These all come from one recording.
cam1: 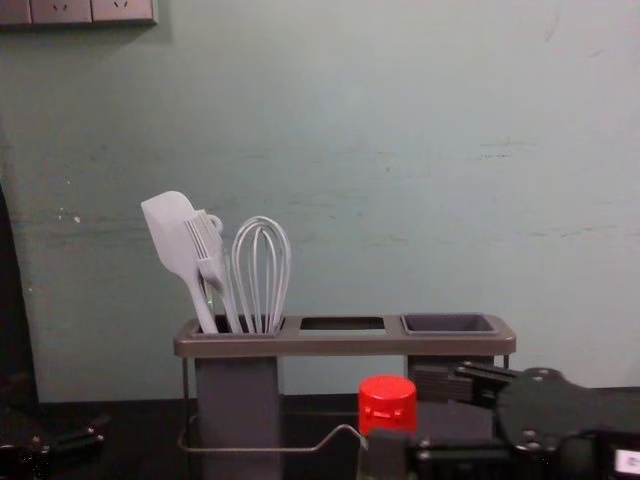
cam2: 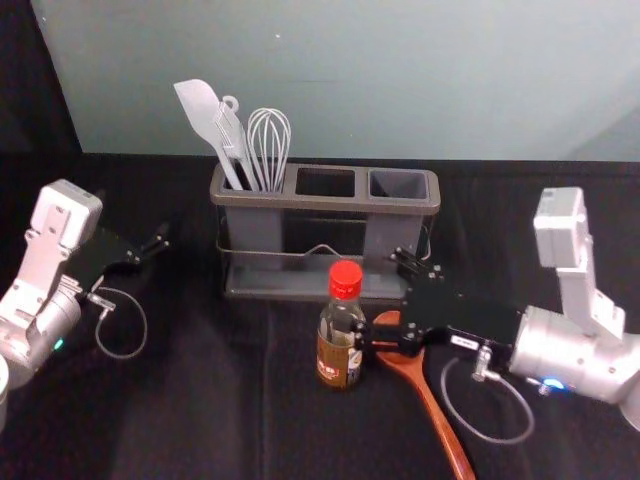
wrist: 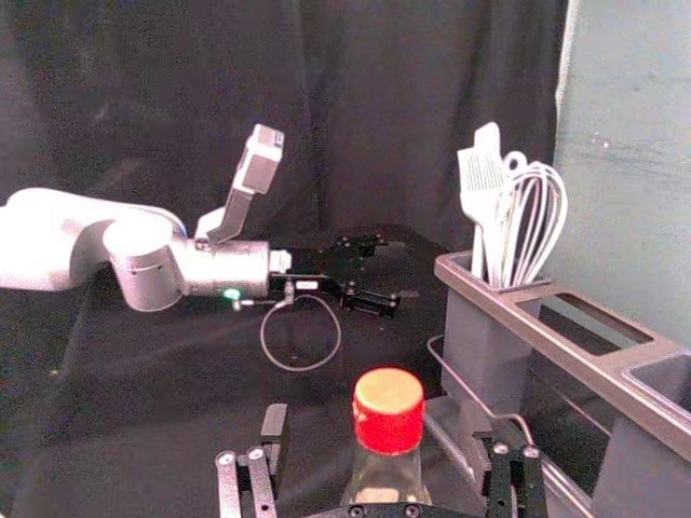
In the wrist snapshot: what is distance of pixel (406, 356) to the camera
I'd estimate 19.1 in.
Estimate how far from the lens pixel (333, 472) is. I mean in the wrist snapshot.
Approximately 13.7 in.
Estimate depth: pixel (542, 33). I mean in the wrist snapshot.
Maybe 31.4 in.
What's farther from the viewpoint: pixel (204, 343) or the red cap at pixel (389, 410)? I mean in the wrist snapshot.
That would be pixel (204, 343).
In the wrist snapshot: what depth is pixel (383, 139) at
The camera is 33.9 in from pixel (383, 139).
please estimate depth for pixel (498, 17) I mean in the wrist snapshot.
I'd say 31.5 in.
